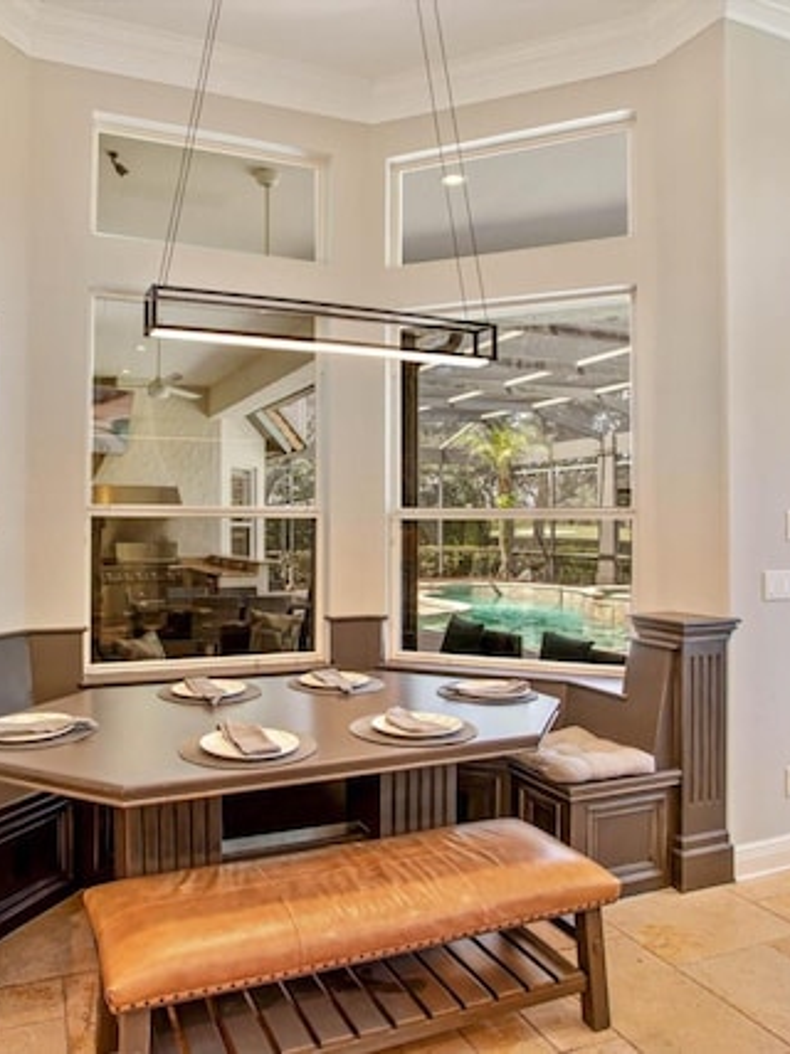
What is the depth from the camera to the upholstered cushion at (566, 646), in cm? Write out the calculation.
Edge pixels: (539, 644), (593, 648)
Real size parallel to the image plane ≈ 26.1 cm
Size in the image = sqrt((593 - 539)^2 + (648 - 644)^2) = 54 px
Focal length ≈ 740 px
Depth = focal length * real size / size in the image = 740 * 26.1 / 54 = 357.7 cm
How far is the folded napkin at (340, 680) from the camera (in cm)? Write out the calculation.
Edge pixels: (308, 675), (367, 687)
Real size parallel to the image plane ≈ 23.2 cm
Size in the image = sqrt((367 - 308)^2 + (687 - 675)^2) = 60 px
Depth = focal length * real size / size in the image = 740 * 23.2 / 60 = 286.1 cm
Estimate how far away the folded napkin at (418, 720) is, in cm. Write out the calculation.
Edge pixels: (383, 717), (459, 729)
Real size parallel to the image plane ≈ 23.2 cm
Size in the image = sqrt((459 - 383)^2 + (729 - 717)^2) = 77 px
Depth = focal length * real size / size in the image = 740 * 23.2 / 77 = 223.0 cm
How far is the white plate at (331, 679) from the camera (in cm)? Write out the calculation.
Edge pixels: (297, 676), (374, 685)
Real size parallel to the image plane ≈ 29.9 cm
Size in the image = sqrt((374 - 297)^2 + (685 - 676)^2) = 78 px
Depth = focal length * real size / size in the image = 740 * 29.9 / 78 = 283.7 cm
